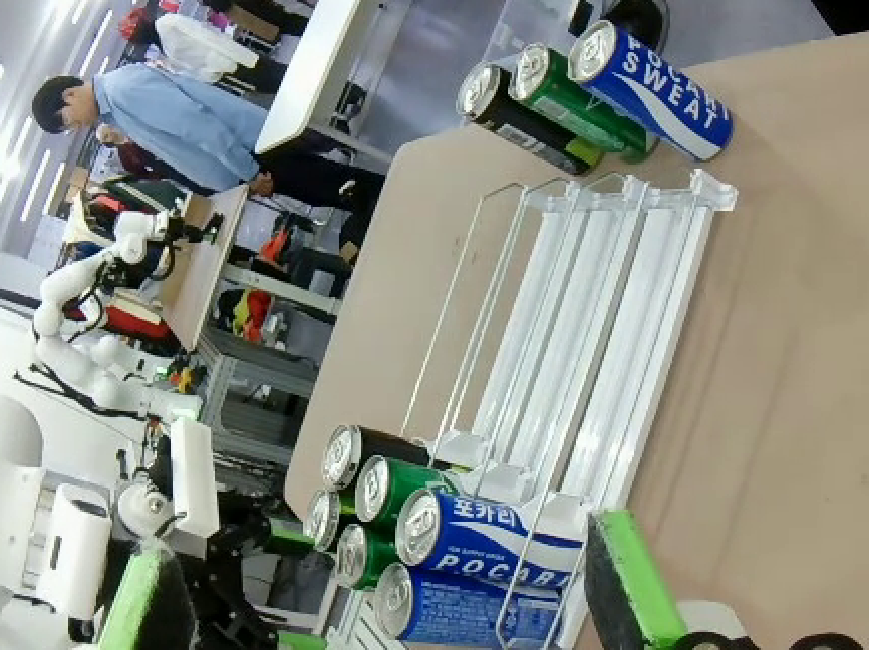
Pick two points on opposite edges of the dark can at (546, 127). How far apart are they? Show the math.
Physical size ≈ 14.4 cm
Edge pixels: (462, 82), (600, 156)
Size in pixels = √((600 - 462)² + (156 - 82)²) = 157 px
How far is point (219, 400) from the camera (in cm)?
251.1
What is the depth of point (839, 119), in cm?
43.5
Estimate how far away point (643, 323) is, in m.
0.544
